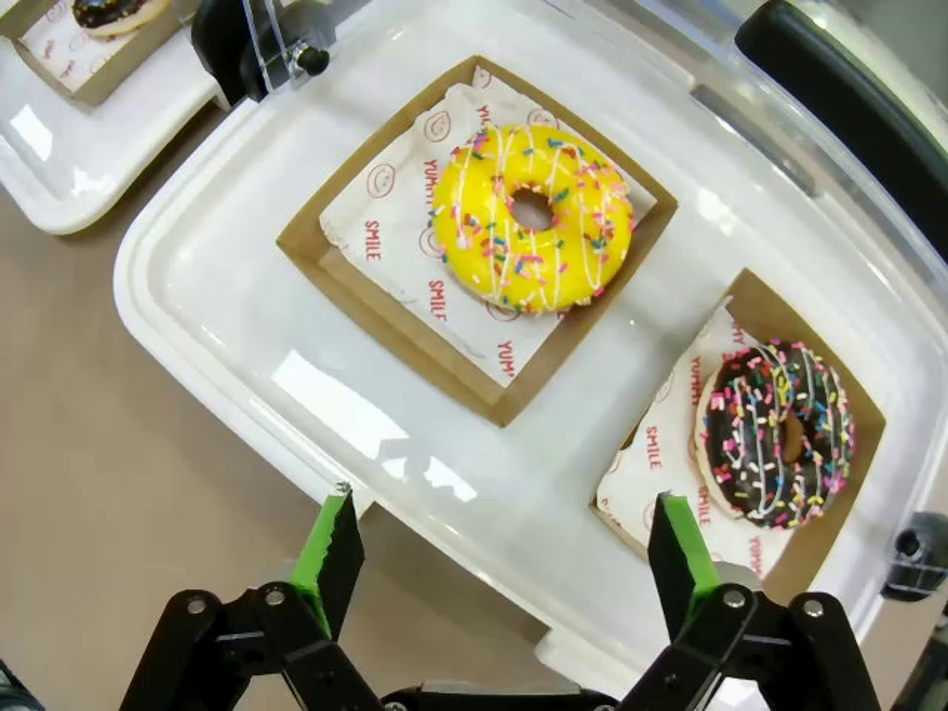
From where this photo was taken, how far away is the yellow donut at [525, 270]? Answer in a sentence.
It's 22.8 cm away.

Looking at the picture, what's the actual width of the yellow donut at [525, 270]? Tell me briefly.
9.1 cm wide.

